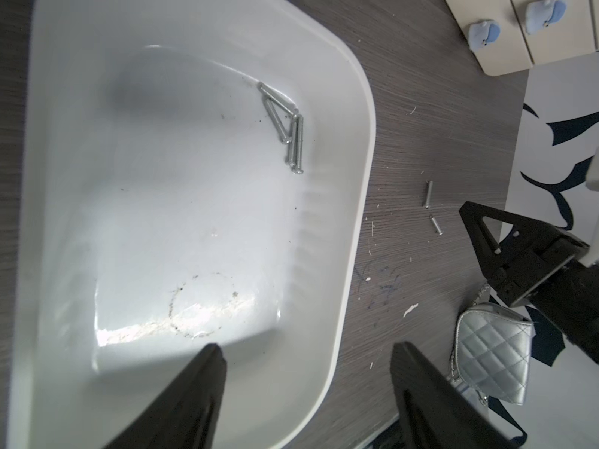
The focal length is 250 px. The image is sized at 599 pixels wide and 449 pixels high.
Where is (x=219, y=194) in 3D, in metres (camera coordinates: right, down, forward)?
(-0.057, -0.021, 0.179)

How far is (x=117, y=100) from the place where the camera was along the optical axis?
139 millimetres

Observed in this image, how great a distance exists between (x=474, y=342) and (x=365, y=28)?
479 millimetres

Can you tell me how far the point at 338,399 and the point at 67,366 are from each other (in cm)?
26.4

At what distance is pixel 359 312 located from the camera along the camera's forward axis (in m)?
0.30

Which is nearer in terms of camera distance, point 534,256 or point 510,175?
point 534,256

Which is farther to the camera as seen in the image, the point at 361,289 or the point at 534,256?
the point at 361,289

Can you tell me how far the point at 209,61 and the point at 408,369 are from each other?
187 mm

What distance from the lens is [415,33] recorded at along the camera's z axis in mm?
264

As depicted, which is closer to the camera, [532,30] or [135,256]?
[135,256]

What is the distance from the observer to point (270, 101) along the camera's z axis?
0.605ft

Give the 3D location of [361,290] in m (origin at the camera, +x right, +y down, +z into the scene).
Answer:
(0.071, 0.070, 0.291)

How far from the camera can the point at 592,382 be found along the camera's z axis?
463mm

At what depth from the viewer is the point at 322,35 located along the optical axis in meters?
0.13

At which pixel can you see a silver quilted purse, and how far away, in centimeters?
[489,349], 42.1 centimeters

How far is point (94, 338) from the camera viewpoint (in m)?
0.15

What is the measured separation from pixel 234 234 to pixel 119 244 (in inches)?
2.81

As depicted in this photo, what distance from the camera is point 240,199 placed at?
0.19m
